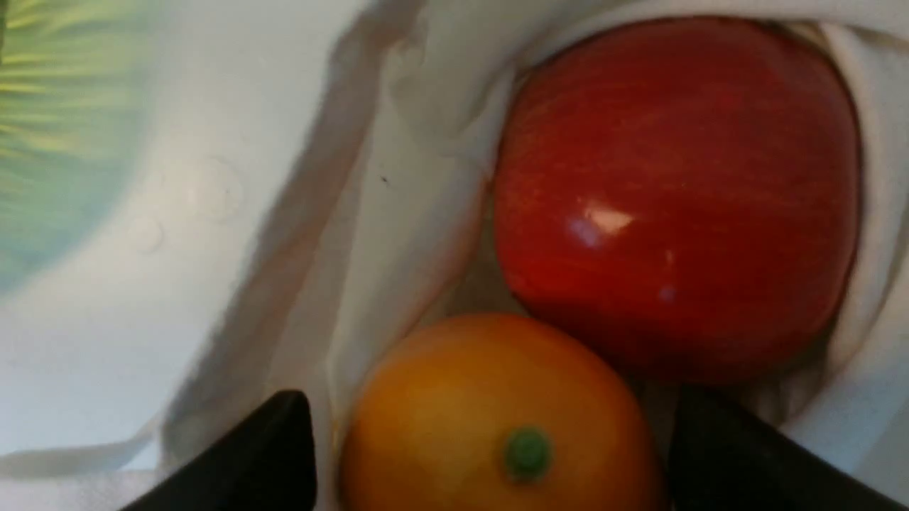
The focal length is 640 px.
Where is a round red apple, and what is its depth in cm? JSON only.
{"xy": [677, 178], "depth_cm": 12.1}
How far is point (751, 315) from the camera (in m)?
0.123
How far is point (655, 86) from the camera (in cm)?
12.5
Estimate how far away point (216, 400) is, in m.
0.213
